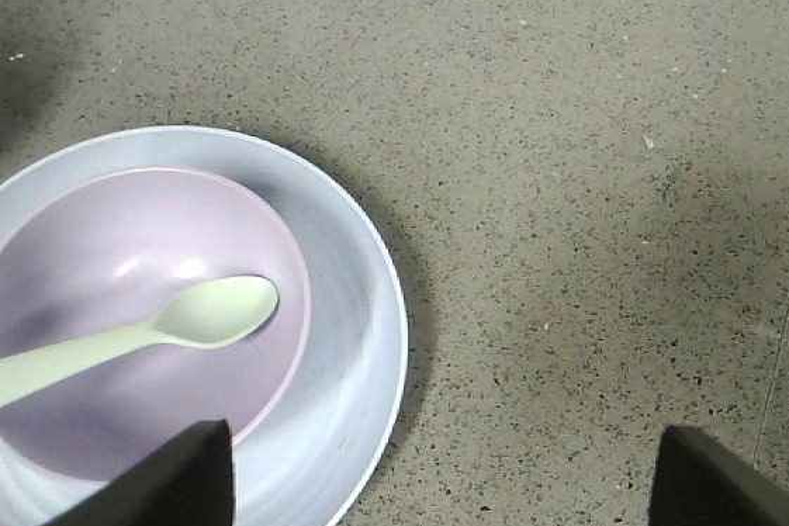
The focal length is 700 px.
1. what sideways move puts the gripper in line with the plate seen at (350,338)? I need it in metres. Leave out the unit. Count left as positive.
0.045
2. What's the range from the camera to the plate seen at (350,338)? I need it in metres. Leave out the unit.
0.331
